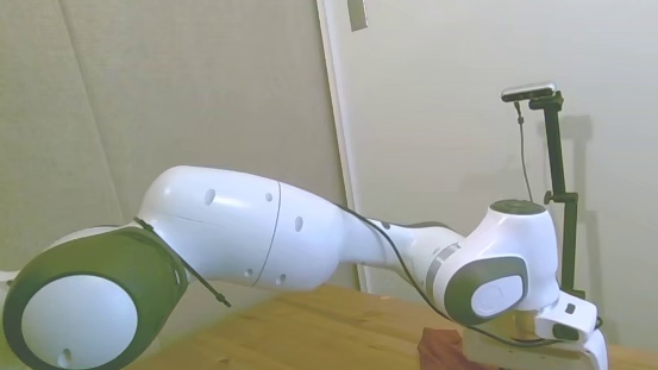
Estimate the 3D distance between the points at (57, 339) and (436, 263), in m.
0.39
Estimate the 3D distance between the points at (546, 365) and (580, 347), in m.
0.07
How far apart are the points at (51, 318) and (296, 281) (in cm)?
19.7
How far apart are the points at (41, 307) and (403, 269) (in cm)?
41.3
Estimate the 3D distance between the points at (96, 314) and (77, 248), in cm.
5.4
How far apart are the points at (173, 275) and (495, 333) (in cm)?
45.2
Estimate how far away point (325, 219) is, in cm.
46.1
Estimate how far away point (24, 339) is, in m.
0.33
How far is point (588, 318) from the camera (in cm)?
60.2
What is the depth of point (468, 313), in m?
0.55
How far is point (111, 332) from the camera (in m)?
0.34
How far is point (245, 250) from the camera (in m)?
0.43
